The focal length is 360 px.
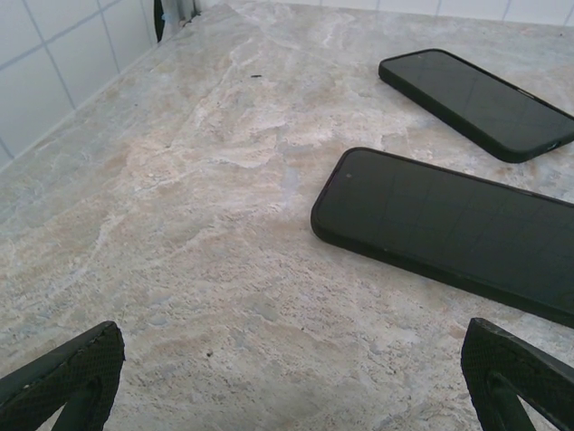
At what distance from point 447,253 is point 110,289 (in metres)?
0.157

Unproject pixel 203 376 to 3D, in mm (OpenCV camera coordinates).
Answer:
(-32, 62, 135)

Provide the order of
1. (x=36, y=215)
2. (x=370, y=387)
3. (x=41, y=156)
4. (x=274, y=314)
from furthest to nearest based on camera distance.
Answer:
(x=41, y=156)
(x=36, y=215)
(x=274, y=314)
(x=370, y=387)

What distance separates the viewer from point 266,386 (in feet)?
0.435

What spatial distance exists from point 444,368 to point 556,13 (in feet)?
1.602

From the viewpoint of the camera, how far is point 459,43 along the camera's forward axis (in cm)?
37.1

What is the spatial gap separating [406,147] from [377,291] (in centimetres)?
11.9

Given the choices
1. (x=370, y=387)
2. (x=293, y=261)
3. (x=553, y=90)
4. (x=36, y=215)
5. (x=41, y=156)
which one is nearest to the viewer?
(x=370, y=387)

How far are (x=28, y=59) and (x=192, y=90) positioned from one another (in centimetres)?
13.9

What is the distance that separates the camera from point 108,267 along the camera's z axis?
17.0 cm

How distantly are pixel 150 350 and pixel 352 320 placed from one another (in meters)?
0.084

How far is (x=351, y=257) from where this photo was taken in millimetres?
175

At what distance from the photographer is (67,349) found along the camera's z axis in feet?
0.245

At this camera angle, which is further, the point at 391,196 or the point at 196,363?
the point at 391,196

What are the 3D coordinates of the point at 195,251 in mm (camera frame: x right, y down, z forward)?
(-46, 18, 177)

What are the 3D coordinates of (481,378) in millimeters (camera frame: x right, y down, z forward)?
(47, 40, 85)

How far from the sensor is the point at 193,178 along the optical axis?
0.710 feet

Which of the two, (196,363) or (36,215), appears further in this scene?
(36,215)

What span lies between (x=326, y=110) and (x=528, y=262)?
0.171 meters

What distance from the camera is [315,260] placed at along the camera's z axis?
0.174 m

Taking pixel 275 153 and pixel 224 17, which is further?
pixel 224 17

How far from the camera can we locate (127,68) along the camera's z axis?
412 mm

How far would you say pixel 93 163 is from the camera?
227 mm
